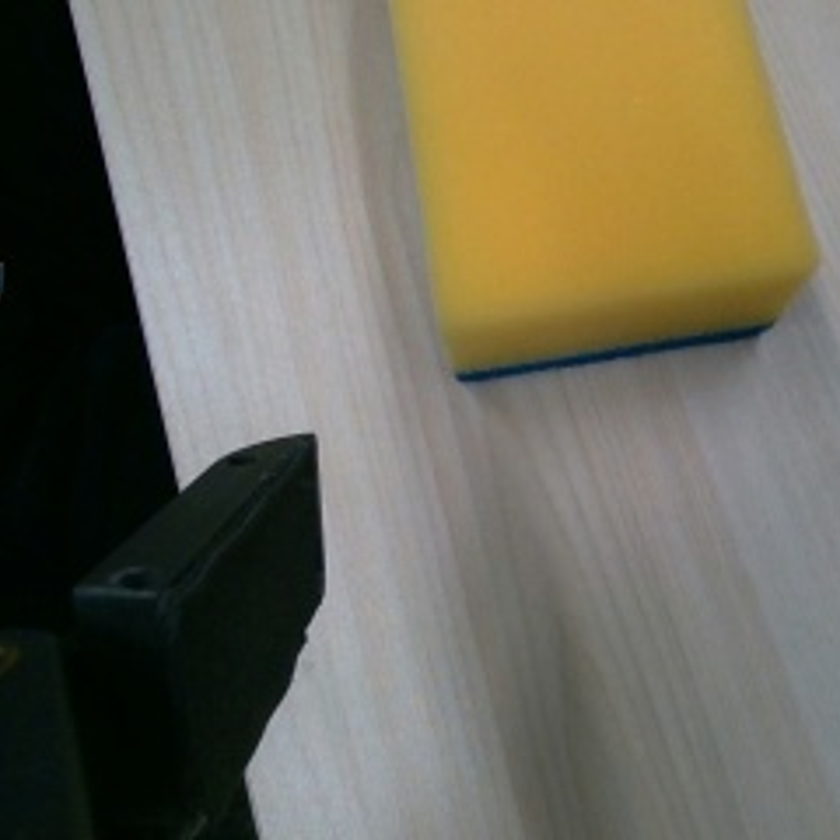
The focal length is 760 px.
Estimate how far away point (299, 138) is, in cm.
17.6
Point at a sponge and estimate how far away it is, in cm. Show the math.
Position in the image: (614, 218)
Opposite edges: (420, 192), (783, 134)
Size in the image = √((783 - 420)² + (192 - 134)²) = 368 px
Actual size ≈ 6.7 cm
Depth = focal length · actual size / size in the image = 760 · 6.7 / 368 = 13.8 cm
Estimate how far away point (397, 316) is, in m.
0.17
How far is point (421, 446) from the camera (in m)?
0.16
